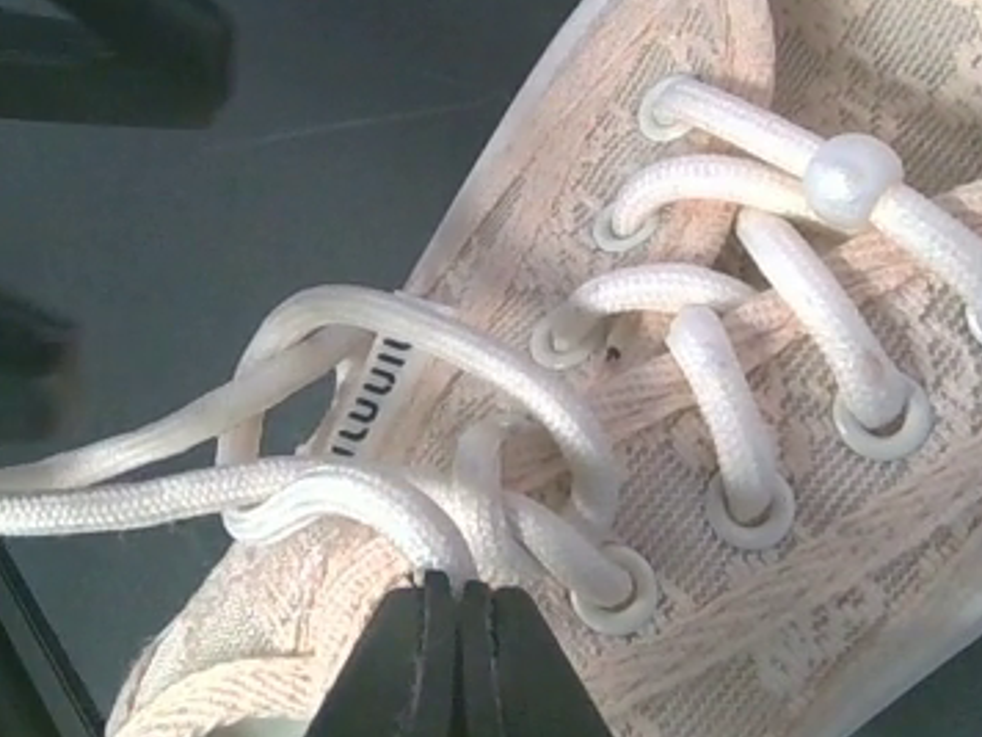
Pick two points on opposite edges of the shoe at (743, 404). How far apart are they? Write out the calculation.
Physical size ~ 8.4 cm
Edge pixels: (507, 114), (948, 656)
Size in pixels = sqrt((948 - 507)**2 + (656 - 114)**2) = 699 px
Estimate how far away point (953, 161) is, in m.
0.13
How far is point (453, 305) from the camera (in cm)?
13.8
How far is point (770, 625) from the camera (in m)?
0.10
